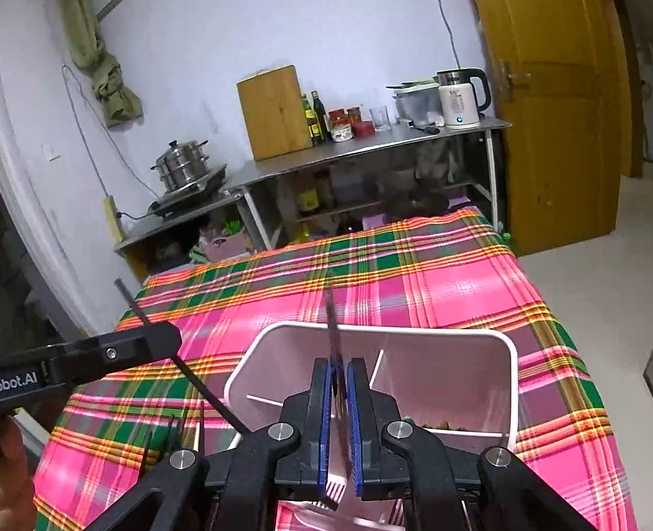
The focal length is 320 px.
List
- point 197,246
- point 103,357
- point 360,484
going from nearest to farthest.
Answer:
1. point 360,484
2. point 103,357
3. point 197,246

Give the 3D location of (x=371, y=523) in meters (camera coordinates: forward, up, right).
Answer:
(0.105, -0.113, 0.019)

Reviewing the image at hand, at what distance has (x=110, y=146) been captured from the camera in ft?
4.282

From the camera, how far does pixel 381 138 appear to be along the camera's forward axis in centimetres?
124.4

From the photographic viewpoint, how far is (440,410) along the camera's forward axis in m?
0.177

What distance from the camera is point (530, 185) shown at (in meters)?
1.229

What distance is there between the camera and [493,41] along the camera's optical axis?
0.931 m

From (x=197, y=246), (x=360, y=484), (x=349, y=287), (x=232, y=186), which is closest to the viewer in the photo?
(x=360, y=484)

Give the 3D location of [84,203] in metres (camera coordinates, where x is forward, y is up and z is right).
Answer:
(1.132, 0.307, -1.108)

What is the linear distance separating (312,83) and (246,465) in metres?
1.629

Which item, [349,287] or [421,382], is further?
[349,287]

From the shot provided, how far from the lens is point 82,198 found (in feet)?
3.677

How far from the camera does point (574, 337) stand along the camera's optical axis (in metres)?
0.950

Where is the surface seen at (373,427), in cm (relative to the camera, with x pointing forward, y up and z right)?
(7.9, -4.4, 1.3)

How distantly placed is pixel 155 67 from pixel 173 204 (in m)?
0.863

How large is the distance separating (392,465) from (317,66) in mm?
1642

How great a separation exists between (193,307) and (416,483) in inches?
21.52

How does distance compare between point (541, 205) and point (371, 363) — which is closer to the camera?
point (371, 363)

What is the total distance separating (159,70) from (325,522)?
1.926 meters

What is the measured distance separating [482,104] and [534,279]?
0.828m

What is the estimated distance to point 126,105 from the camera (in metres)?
1.329

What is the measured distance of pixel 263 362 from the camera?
191 mm

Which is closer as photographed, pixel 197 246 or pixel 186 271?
pixel 186 271
